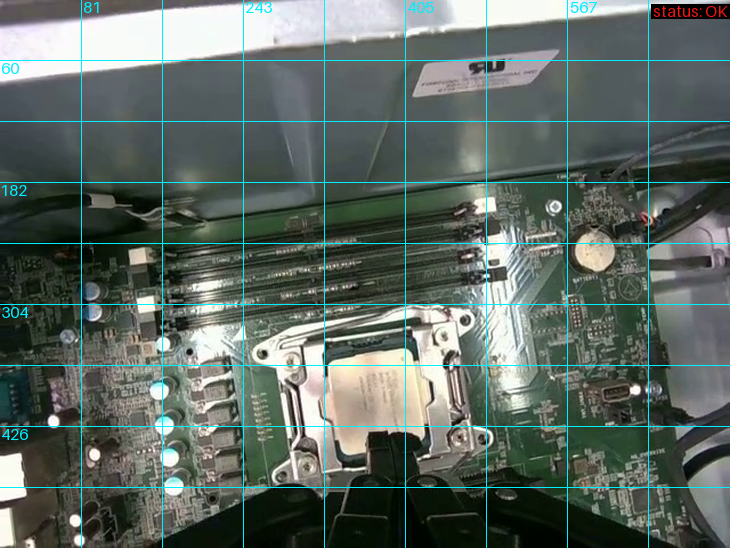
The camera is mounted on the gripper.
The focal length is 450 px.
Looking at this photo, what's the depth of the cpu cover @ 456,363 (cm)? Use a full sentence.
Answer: Measured from the camera, the cpu cover @ 456,363 is 20.5 centimetres away.
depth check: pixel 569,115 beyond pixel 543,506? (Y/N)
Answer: Y
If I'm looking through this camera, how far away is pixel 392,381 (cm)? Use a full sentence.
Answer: The picture puts pixel 392,381 at a depth of 20.1 centimetres.
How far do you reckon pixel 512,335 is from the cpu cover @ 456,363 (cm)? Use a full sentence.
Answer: The vector from pixel 512,335 to the cpu cover @ 456,363 has a length of 3.2 centimetres.
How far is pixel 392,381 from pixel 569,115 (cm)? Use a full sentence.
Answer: The distance of pixel 392,381 from pixel 569,115 is about 12.5 centimetres.
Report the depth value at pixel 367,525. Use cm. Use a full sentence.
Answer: Measured from the camera, pixel 367,525 is 9.1 centimetres away.
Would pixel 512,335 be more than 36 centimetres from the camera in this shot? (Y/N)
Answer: N
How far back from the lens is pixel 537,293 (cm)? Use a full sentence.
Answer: The range from the camera to pixel 537,293 is 21.6 centimetres.
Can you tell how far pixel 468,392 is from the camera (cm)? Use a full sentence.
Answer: Pixel 468,392 appears at a camera distance of 21.1 centimetres.
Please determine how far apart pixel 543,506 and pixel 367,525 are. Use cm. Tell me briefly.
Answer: Straight-line distance, pixel 543,506 to pixel 367,525: 4.2 centimetres.
